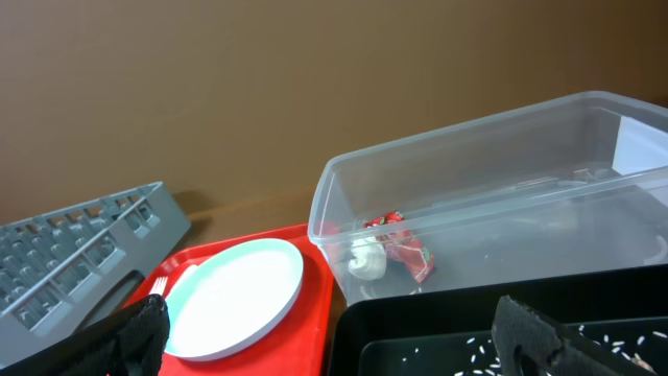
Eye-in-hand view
[INFO] EE-frame vertical error the red serving tray seen at (286, 354) (cm; use signs: + is up): -20.2
[INFO] axial distance tip to the red serving tray seen at (286, 354) (cm): 14.9
[INFO] the red serving tray seen at (286, 354) lateral position vs fingertips (cm; use signs: + is right): -4.2
[INFO] tool tip to the plate seen at (231, 302) along axis (cm): 23.9
